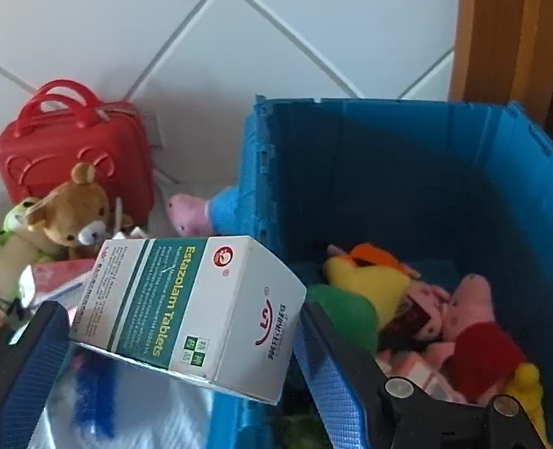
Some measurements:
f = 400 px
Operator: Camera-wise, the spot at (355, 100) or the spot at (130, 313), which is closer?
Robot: The spot at (130, 313) is in front.
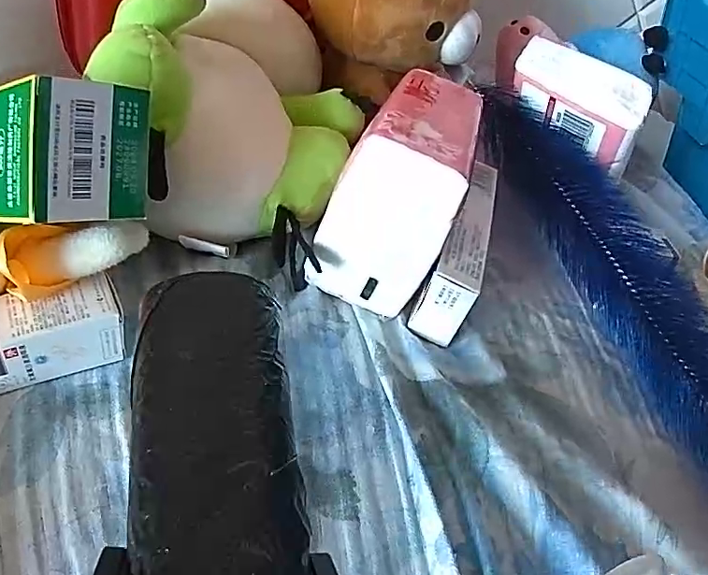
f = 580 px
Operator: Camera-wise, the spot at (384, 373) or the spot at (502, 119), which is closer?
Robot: The spot at (384, 373) is in front.
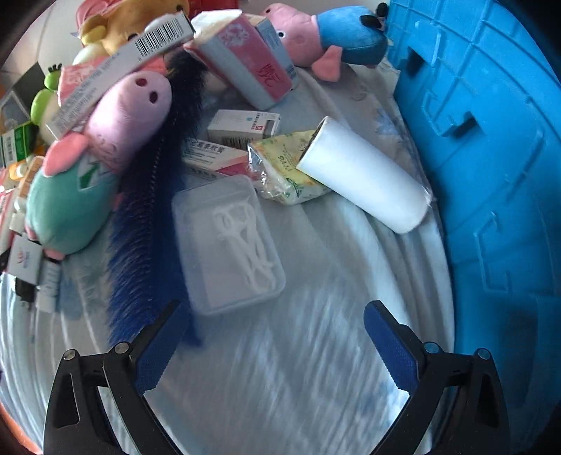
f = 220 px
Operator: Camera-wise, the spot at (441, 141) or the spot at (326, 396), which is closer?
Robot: The spot at (326, 396) is in front.
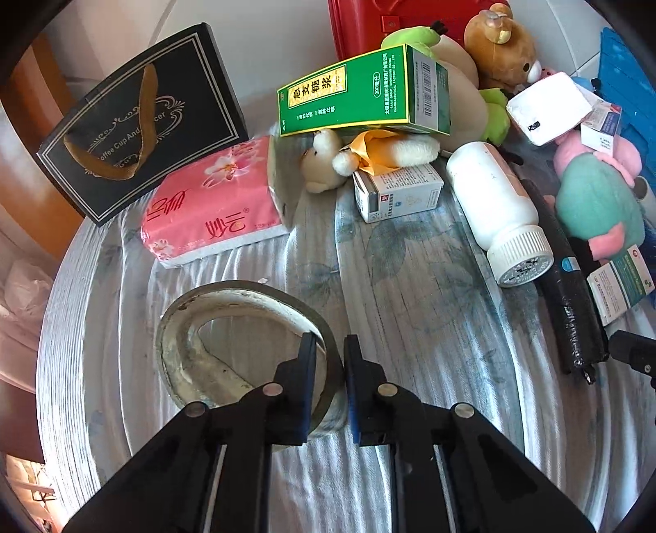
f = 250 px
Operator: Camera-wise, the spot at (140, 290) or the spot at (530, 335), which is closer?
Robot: The spot at (530, 335) is in front.
